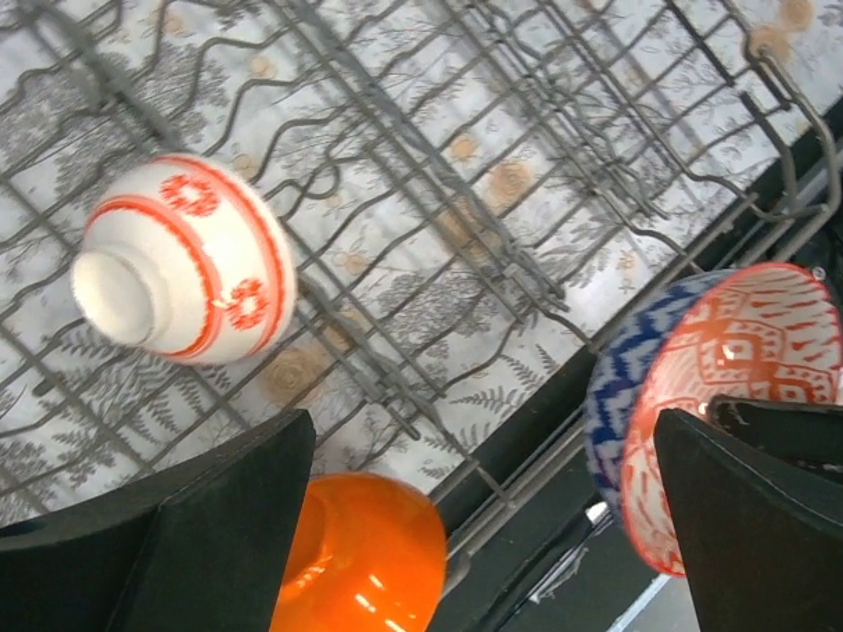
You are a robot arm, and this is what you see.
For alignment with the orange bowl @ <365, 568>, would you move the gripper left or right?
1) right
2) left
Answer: 2
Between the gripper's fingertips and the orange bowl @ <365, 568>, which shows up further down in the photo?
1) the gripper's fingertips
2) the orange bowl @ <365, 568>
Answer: 2
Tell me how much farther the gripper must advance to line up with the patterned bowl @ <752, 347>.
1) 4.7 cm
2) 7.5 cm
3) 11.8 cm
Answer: 2
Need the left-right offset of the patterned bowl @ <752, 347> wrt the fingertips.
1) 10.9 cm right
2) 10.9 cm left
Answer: 1
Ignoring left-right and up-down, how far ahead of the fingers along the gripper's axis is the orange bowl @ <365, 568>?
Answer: 1.2 cm
